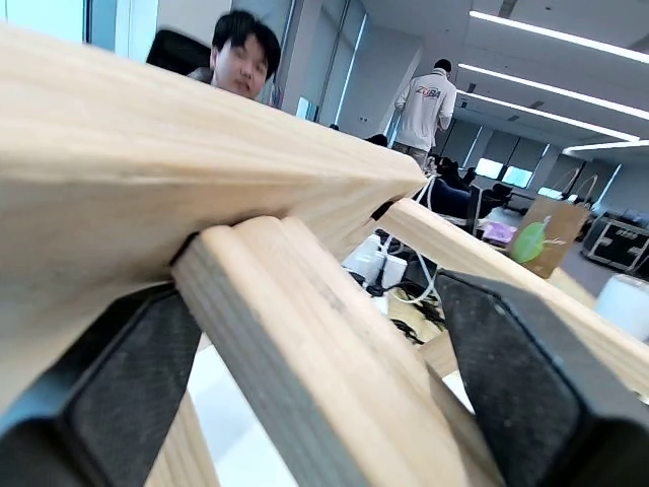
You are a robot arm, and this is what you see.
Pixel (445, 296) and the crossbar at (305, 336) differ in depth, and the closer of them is the crossbar at (305, 336).
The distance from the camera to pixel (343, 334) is 7 cm.
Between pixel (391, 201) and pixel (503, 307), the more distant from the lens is pixel (391, 201).
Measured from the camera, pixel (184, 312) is 8 cm away.
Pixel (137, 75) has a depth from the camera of 7 cm.
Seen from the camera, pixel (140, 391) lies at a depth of 6 cm.
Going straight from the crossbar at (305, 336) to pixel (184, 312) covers 4 cm.
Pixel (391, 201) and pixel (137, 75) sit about 16 cm from each other.
